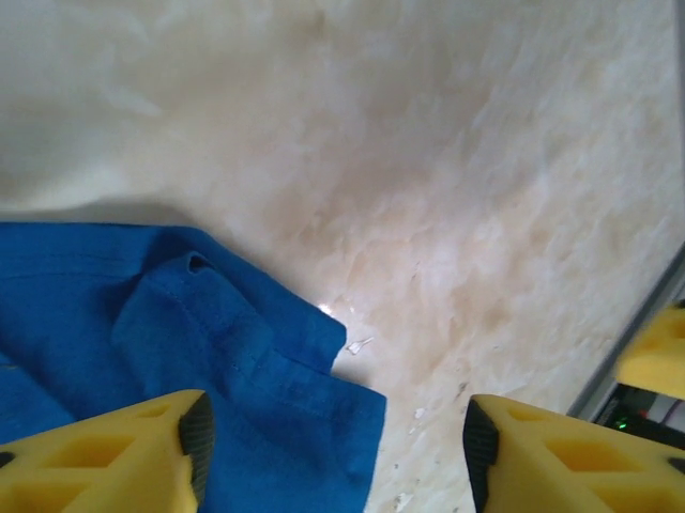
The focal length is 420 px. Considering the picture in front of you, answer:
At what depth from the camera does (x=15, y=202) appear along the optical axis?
5.15 inches

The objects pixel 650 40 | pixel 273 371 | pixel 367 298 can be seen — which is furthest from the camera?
pixel 650 40

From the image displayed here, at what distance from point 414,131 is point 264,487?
178 mm

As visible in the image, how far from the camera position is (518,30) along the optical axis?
10.18 inches

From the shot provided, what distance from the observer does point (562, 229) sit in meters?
0.32

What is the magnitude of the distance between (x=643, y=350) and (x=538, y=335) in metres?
0.15

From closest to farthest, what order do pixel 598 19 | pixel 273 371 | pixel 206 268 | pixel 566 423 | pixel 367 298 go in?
pixel 566 423
pixel 206 268
pixel 273 371
pixel 367 298
pixel 598 19

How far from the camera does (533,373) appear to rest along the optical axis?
0.33 m

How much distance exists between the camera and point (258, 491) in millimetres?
146

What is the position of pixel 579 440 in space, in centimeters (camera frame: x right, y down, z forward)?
(4.2, 3.1, 7.2)

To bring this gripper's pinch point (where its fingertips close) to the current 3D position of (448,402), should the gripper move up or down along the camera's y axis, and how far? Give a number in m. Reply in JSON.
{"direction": "down", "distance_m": 0.058}

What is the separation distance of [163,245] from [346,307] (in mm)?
97

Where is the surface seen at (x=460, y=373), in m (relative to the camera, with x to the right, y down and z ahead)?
(0.081, 0.074, 0.273)

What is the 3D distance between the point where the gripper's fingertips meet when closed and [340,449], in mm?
112

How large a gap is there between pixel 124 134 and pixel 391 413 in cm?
19.4

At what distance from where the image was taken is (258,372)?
17.3 cm

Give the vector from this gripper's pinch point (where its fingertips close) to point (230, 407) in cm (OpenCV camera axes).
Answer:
(-3.9, 2.0, 5.9)

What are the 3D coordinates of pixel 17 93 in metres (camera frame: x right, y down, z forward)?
(-0.097, -0.051, 0.128)

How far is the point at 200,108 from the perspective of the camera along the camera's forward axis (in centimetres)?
15.9

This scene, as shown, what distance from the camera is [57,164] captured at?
0.14 metres

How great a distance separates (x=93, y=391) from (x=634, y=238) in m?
0.46

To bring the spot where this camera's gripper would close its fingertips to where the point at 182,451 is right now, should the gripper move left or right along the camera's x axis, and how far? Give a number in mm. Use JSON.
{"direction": "left", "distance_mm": 29}

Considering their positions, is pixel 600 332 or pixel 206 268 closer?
pixel 206 268

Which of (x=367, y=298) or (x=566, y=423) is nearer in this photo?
(x=566, y=423)

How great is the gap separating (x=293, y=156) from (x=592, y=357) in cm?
35.1

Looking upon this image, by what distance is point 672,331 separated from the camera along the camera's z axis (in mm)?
177

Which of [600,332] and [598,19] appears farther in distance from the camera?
[600,332]
